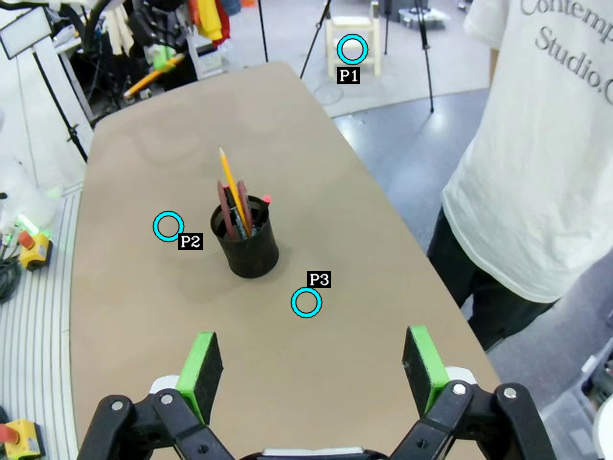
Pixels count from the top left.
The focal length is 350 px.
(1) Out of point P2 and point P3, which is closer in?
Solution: Going with point P3.
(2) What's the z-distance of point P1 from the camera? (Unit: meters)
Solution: Maybe 2.626 meters.
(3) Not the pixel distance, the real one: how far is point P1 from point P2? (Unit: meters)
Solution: ~2.644 meters
